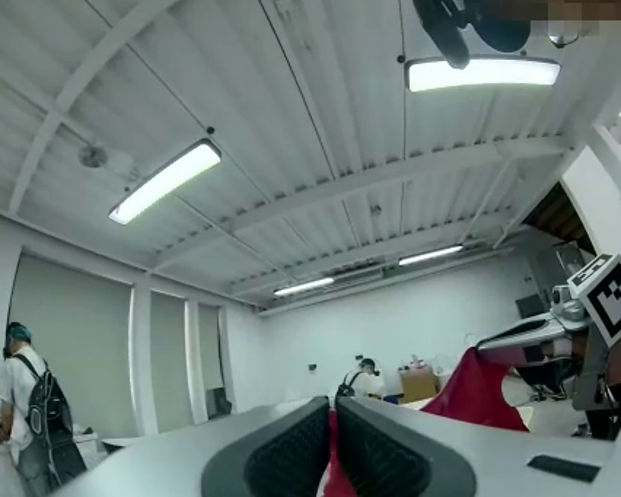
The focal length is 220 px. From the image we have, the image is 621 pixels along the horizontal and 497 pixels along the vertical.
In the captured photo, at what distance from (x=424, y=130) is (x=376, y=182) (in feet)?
2.216

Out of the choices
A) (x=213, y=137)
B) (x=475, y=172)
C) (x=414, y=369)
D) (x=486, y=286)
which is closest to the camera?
(x=213, y=137)

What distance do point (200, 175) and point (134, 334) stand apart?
7.603ft

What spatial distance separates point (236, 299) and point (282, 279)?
1.428 metres

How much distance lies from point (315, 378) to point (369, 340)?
1.567 metres

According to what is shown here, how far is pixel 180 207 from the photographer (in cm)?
225.7

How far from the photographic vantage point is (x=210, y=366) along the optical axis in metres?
3.652

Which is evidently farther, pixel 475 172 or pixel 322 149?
pixel 475 172

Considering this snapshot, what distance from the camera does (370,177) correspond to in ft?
7.093

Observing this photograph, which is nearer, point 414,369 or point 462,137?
point 462,137

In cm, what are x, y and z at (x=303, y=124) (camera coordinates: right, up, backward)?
(-6.6, 99.0, -169.5)

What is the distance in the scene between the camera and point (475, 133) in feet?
5.918

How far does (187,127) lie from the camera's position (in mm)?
1513

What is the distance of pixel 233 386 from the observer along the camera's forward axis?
368.6cm

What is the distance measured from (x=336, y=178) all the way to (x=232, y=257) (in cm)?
209.3

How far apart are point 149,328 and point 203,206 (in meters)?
1.973

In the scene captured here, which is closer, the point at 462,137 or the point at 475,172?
the point at 462,137

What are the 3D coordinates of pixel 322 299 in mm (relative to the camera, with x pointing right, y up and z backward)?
(275, -1174, -4977)

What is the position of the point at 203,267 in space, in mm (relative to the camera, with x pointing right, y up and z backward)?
(-1811, -278, -3582)

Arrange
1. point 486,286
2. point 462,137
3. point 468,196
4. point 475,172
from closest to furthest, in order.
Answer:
point 462,137 → point 475,172 → point 468,196 → point 486,286

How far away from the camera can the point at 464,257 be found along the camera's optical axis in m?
4.275

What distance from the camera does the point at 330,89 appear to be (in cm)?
144.6

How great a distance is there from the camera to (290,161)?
6.601 feet
